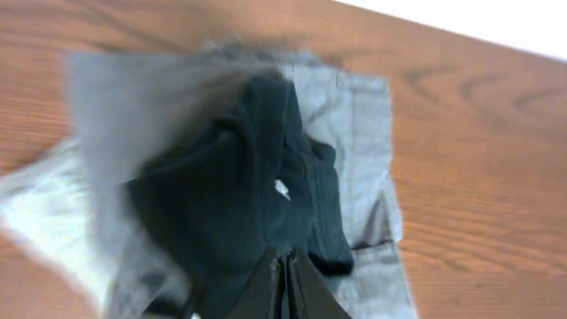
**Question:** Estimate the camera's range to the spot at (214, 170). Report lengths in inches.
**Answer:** 7 in

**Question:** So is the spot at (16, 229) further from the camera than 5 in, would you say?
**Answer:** Yes

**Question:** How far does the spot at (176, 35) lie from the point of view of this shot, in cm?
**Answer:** 33 cm

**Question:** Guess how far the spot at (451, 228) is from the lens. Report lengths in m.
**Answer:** 0.36 m

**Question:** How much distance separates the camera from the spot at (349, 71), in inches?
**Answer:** 15 in

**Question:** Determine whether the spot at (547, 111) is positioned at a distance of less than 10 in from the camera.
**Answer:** No

